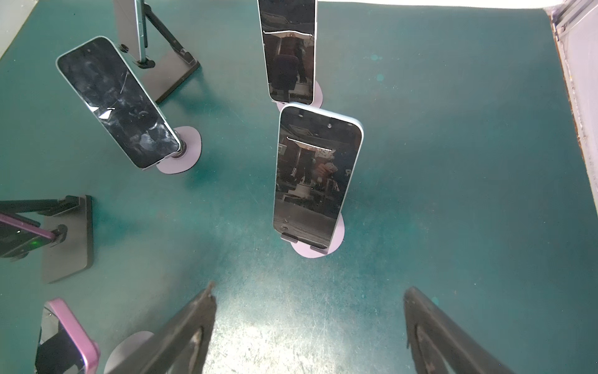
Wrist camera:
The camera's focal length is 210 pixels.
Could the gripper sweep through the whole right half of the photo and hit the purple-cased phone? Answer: No.
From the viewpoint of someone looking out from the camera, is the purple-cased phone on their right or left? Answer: Left.
